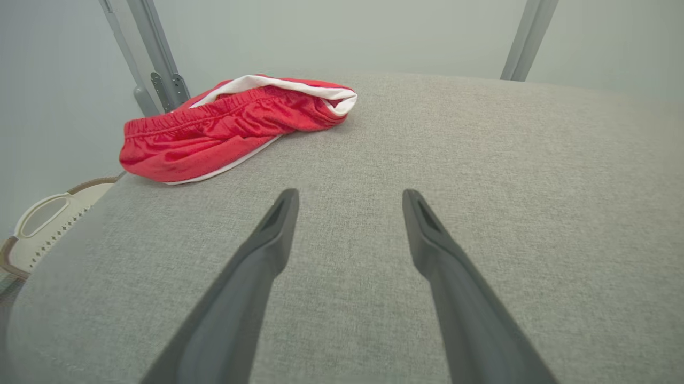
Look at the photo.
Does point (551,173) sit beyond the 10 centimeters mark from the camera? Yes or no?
Yes
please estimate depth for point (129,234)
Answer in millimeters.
That's 198 millimeters.
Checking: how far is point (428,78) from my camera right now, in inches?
Estimated at 16.2 inches.
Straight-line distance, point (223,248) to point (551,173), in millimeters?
They're about 282 millimeters apart.
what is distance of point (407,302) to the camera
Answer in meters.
Maybe 0.160 meters.
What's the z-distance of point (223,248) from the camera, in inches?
The depth is 7.3 inches.
